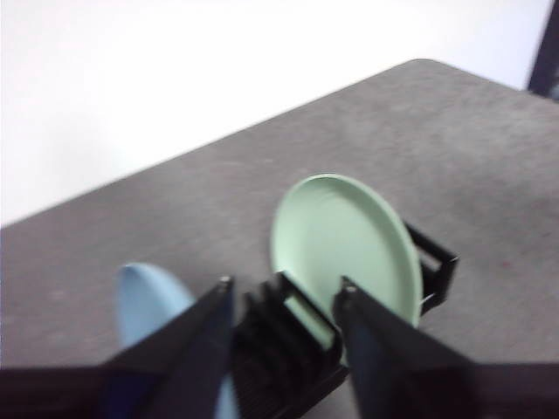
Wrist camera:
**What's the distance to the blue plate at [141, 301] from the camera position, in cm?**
38.1

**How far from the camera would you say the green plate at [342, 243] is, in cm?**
43.9

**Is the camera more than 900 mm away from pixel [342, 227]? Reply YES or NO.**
NO

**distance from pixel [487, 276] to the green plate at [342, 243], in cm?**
21.1

